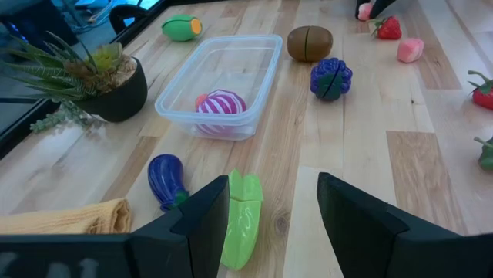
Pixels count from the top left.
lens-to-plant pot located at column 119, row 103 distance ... 328 millimeters
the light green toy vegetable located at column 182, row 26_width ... 48 millimeters
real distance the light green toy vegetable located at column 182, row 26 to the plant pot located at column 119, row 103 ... 233 millimeters
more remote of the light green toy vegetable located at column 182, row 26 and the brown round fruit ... the light green toy vegetable
